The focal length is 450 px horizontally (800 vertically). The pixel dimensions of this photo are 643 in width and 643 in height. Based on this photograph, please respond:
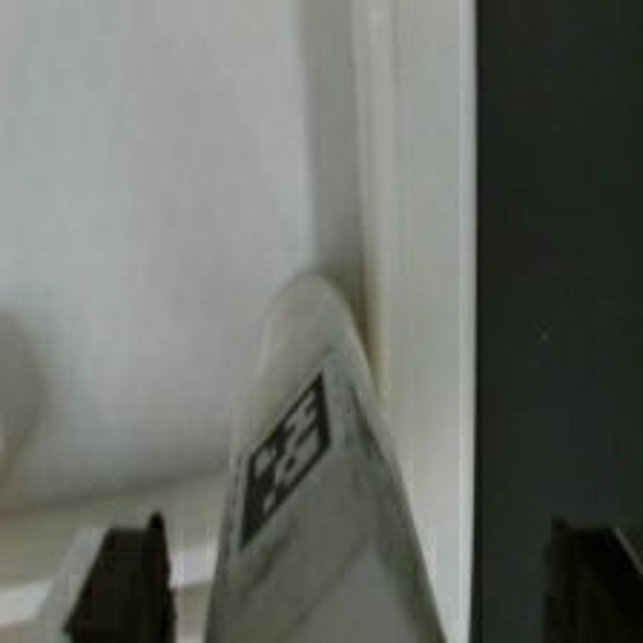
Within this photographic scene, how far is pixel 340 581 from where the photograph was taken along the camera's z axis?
0.063m

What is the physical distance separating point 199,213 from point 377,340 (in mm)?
57

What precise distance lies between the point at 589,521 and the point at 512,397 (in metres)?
0.047

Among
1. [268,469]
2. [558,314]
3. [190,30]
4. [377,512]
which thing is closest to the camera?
[377,512]

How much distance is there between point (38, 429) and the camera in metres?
0.141

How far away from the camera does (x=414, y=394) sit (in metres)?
0.126

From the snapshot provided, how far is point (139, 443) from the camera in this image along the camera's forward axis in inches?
5.72

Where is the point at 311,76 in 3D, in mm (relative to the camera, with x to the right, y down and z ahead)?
(-4, -40, 133)

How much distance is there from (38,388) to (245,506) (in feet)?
0.292

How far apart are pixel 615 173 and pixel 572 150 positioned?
1.7cm

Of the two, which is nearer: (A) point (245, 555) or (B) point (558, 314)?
(A) point (245, 555)

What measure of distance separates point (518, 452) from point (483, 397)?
0.019 metres

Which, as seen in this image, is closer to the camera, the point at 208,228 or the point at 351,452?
the point at 351,452

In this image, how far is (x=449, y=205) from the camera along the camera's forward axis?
11.7 centimetres

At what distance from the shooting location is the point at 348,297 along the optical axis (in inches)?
5.68

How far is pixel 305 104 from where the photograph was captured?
13.4cm

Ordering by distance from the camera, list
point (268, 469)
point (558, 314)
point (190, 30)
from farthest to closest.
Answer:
point (558, 314) > point (190, 30) > point (268, 469)

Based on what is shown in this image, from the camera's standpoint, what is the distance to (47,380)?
13.9 cm

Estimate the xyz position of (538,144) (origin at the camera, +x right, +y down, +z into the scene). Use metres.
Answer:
(0.069, -0.031, 0.149)

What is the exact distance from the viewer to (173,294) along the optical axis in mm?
139

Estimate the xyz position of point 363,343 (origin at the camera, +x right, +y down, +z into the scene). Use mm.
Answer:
(12, 5, 145)

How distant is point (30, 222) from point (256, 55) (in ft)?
0.233

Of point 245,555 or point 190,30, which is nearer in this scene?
point 245,555
